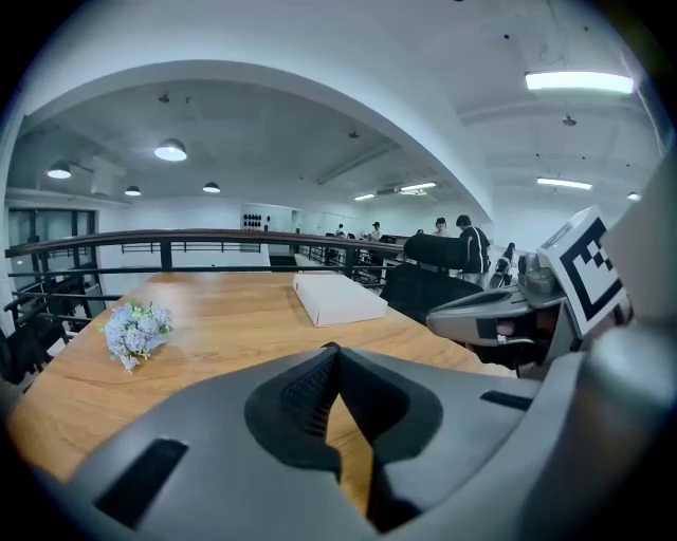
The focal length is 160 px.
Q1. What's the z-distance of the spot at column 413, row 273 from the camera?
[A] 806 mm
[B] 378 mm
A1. A

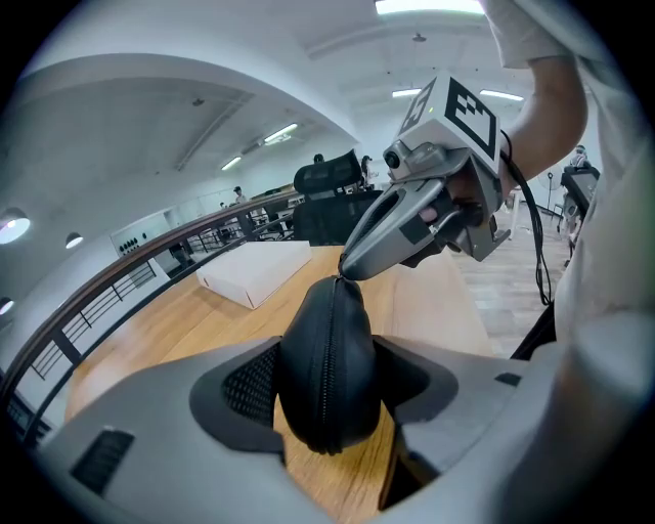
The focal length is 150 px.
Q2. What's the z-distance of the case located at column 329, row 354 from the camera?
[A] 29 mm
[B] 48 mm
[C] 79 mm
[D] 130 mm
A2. C

